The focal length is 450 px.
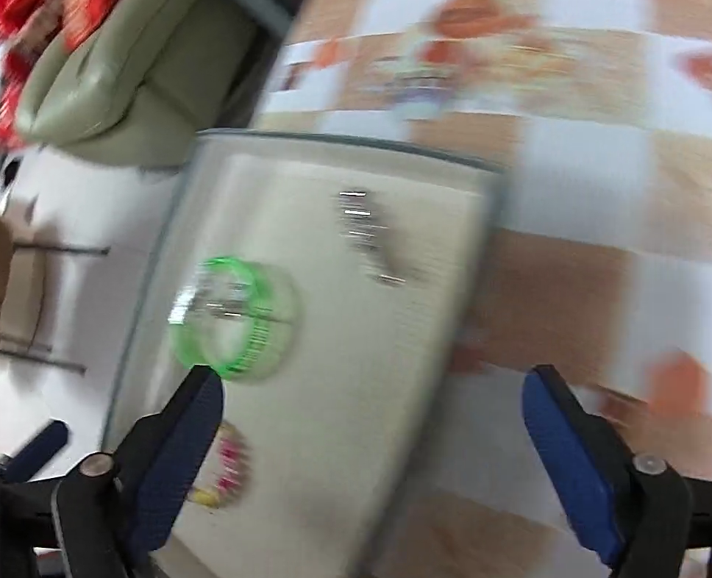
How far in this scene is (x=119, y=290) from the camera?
54.27 inches

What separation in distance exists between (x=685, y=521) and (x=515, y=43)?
25.1 cm

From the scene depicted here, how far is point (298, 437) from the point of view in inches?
9.37

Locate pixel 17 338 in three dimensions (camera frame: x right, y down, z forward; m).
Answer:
(-1.551, 0.260, 1.648)

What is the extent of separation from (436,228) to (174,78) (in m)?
0.863

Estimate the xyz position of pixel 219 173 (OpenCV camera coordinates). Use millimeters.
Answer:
(-99, -82, 311)

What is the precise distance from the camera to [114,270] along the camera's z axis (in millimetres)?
1428

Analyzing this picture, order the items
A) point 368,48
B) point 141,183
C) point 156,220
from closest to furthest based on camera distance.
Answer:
point 368,48, point 156,220, point 141,183

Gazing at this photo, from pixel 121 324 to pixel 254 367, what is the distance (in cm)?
128.0

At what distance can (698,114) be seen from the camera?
16.3cm

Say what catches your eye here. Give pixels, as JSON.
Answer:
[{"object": "green bangle", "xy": [237, 326]}]

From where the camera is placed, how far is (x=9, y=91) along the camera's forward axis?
1.708 metres

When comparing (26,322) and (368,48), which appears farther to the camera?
(26,322)

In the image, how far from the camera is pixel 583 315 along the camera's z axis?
0.598ft

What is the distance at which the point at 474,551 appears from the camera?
0.183 metres

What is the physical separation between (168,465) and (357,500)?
0.156m

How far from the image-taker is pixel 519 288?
0.200m

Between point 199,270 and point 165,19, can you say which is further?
point 165,19
